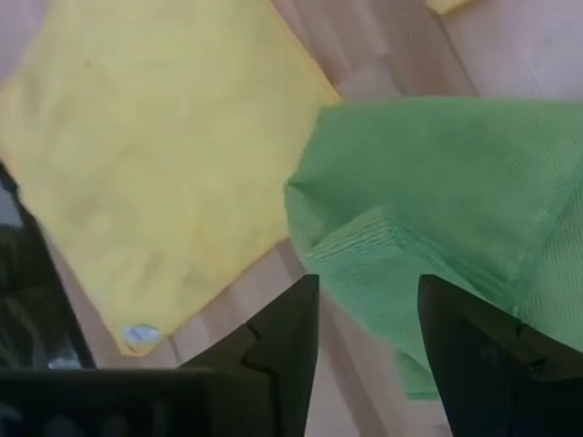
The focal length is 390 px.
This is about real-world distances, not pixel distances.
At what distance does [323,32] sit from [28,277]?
78.1 centimetres

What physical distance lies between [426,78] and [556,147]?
8.5 centimetres

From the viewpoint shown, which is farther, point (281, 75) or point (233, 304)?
point (233, 304)

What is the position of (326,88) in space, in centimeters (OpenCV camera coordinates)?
(2.4, -8.7, 26.3)

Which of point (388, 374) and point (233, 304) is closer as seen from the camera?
point (388, 374)

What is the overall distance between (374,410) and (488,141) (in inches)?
7.76

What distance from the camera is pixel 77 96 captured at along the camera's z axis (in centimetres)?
36.2

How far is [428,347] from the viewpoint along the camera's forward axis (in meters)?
0.094

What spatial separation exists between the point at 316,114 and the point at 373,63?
49mm

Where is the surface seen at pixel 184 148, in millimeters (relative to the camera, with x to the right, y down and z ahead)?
(-83, -54, 318)

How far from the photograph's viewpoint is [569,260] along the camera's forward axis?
0.689 feet

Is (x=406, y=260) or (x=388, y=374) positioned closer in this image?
(x=406, y=260)

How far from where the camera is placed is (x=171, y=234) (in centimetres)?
33.2

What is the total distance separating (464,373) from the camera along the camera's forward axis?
7.3cm

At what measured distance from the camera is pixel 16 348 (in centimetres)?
70.7

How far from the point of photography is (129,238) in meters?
0.353

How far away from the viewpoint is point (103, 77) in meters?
0.346

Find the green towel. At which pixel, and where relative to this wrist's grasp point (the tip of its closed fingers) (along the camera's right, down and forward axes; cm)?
(389, 291), offset (2.8, 1.8, 8.8)
